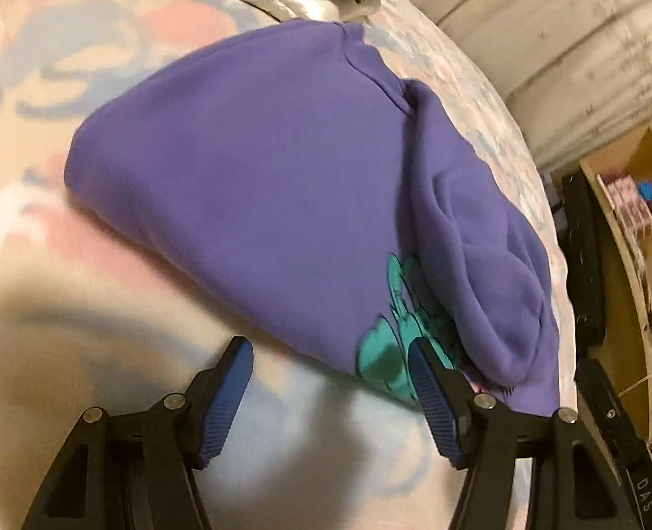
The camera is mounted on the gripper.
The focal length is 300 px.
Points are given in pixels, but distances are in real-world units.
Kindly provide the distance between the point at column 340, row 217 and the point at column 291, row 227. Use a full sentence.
The Euclidean distance from the point at column 340, row 217 to the point at column 291, row 227 measures 3.2 cm.
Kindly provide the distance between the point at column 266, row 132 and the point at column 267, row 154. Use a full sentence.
The Euclidean distance from the point at column 266, row 132 to the point at column 267, row 154 measures 1.4 cm.
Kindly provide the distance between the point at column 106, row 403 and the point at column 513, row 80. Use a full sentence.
The Euclidean distance from the point at column 106, row 403 to the point at column 513, row 80 measures 174.6 cm.
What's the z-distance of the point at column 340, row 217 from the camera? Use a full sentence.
In this image, the depth of the point at column 340, row 217 is roughly 15.8 cm.
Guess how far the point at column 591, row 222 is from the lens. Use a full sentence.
In this image, the depth of the point at column 591, row 222 is roughly 101.7 cm.
